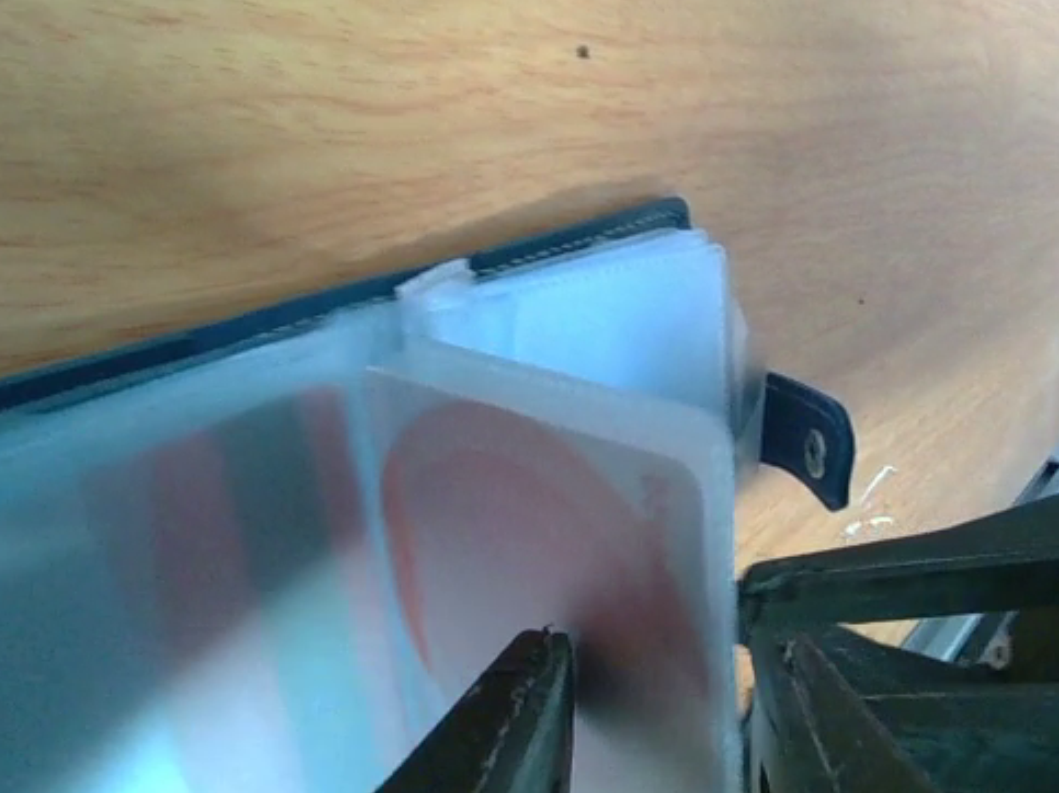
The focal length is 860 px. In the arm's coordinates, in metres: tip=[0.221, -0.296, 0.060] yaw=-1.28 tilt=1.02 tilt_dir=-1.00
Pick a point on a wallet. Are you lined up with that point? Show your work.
Wallet: at (262, 533)
Where the gripper would land if it went straight down: (663, 678)
Gap right in the image ≈ -0.017 m
Gap up in the image ≈ 0.011 m
Image right, in the arm's axes = (cos(yaw), sin(yaw)) = (cos(-1.28), sin(-1.28)) = (0.287, -0.958)
Image up, in the arm's axes = (-sin(yaw), cos(yaw)) = (0.958, 0.287)
Move = gap right × image right + gap up × image up = -0.017 × (0.287, -0.958) + 0.011 × (0.958, 0.287) = (0.006, 0.019) m
Goal = tip + move = (0.221, -0.296) + (0.006, 0.019) = (0.227, -0.277) m
Distance to move = √(0.006² + 0.019²) = 0.01992 m
Lined up (within 0.02 m)? 0.01992 < 0.02, so yes
